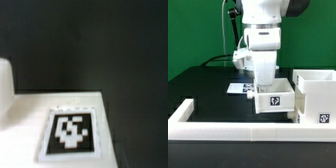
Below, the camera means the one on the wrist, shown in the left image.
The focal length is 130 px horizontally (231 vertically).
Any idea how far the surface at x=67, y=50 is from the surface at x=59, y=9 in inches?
0.9 inches
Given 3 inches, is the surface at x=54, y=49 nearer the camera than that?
no
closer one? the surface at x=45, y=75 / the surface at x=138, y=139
the surface at x=45, y=75
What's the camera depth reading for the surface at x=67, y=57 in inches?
5.2 inches
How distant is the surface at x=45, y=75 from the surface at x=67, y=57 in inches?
1.0 inches
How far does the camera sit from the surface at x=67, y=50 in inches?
5.2 inches
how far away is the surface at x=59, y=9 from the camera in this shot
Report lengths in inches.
4.8 inches
